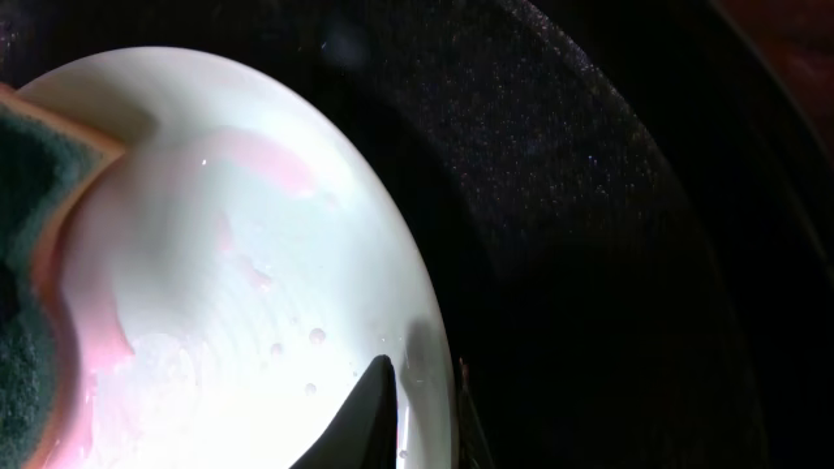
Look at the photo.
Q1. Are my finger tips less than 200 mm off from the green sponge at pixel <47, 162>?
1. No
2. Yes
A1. 2. Yes

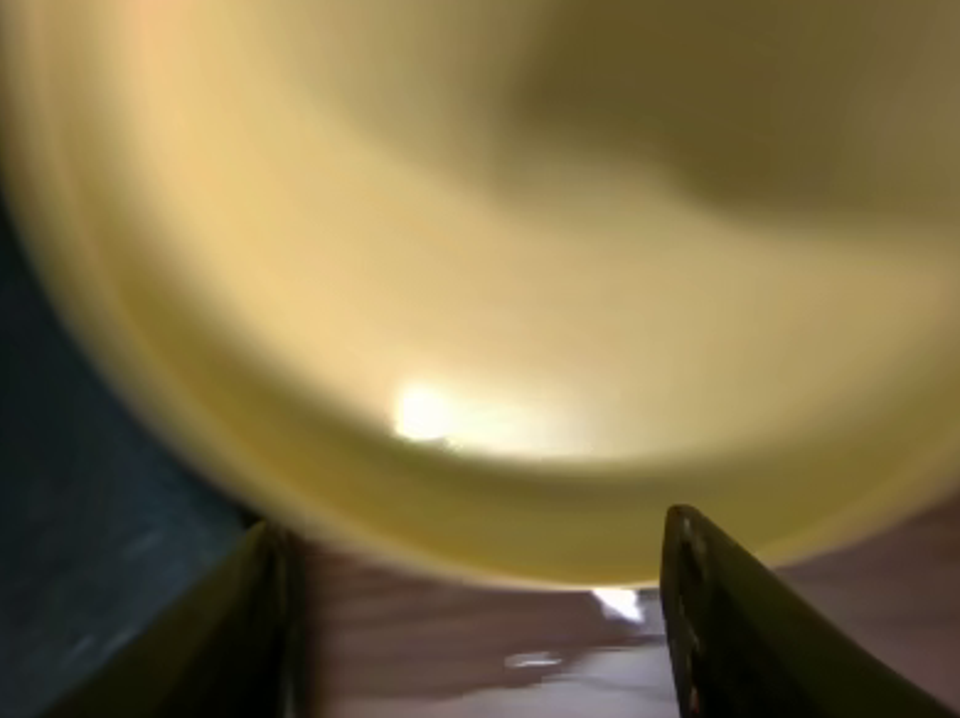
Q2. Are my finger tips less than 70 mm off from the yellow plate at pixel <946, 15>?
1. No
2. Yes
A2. 1. No

